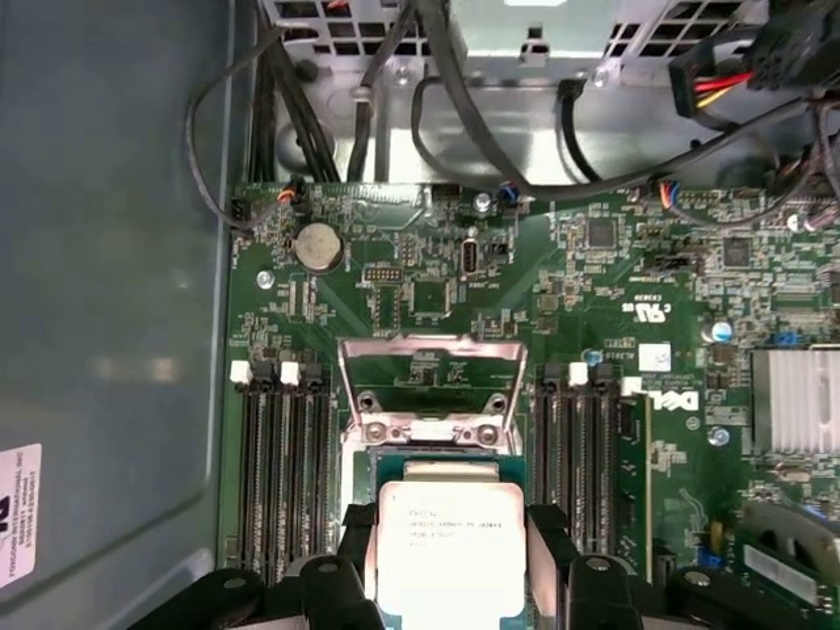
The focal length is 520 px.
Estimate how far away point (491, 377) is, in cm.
22.2
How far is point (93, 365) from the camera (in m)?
0.143
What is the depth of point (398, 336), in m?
0.224
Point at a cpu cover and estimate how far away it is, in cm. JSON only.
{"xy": [427, 362], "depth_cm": 22.3}
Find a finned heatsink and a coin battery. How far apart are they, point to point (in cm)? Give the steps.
Finned heatsink: pixel (803, 402), depth ≈ 20.7 cm
Coin battery: pixel (315, 244), depth ≈ 22.3 cm
Gap in the image plane ≈ 21.0 cm
Depth gap = 22.3 − 20.7 = 1.6 cm
Total distance = √(gap in the image plane² + depth gap²) = √(21.0² + 1.6²) = 21.1 cm
